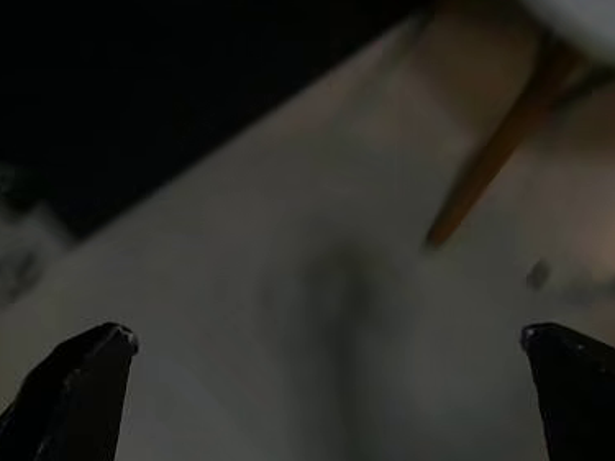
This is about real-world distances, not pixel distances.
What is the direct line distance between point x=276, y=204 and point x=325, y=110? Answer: Approximately 148 millimeters
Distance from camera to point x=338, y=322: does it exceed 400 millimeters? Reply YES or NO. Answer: YES
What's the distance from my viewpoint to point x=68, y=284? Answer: Approximately 818 millimeters
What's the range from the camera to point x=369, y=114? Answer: Approximately 892 millimeters
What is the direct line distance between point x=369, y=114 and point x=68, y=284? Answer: Approximately 444 millimeters
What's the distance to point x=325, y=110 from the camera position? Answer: Approximately 897 millimeters
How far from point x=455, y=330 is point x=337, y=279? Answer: Approximately 152 millimeters
